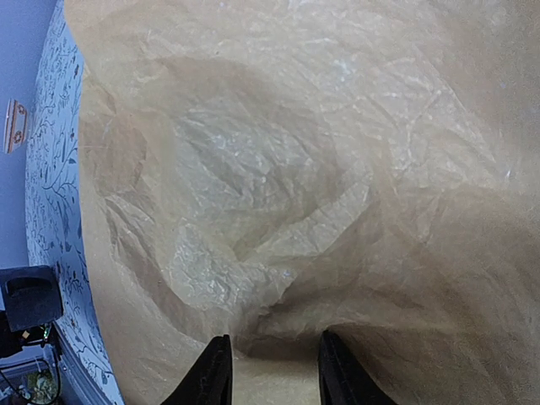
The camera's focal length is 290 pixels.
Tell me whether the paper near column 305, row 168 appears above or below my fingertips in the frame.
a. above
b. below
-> a
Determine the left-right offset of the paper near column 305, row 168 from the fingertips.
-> Right 1.0 cm
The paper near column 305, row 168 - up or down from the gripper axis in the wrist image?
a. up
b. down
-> a
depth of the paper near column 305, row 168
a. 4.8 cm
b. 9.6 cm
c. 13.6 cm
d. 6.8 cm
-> b
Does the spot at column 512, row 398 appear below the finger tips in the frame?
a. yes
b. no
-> a
